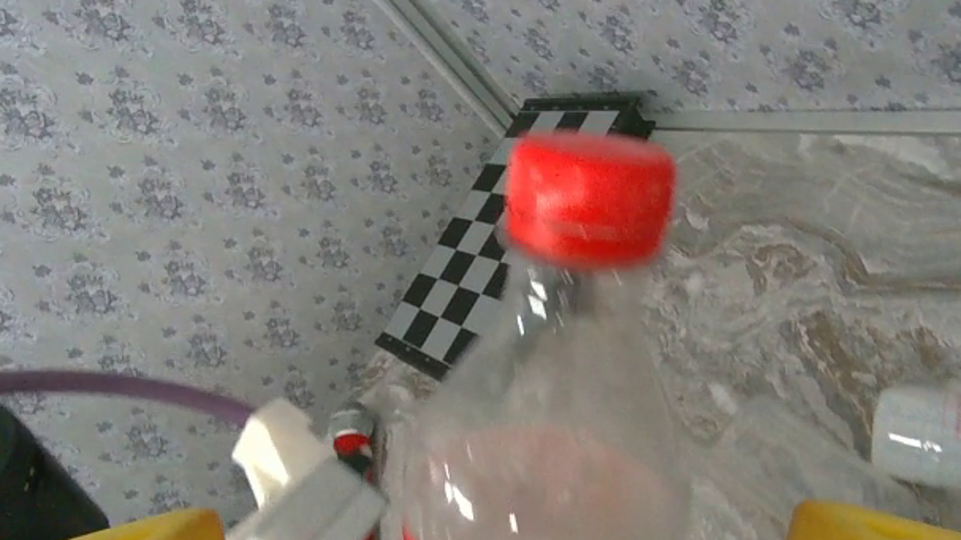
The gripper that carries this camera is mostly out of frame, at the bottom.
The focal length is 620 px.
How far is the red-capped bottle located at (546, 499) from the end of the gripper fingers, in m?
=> Around 0.030 m.
